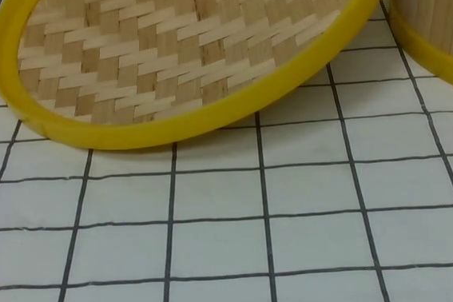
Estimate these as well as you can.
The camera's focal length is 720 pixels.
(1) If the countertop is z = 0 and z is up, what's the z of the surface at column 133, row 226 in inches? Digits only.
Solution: 0.0
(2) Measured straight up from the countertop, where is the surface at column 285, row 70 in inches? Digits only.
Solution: 1.7
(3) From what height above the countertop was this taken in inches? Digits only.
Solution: 9.2
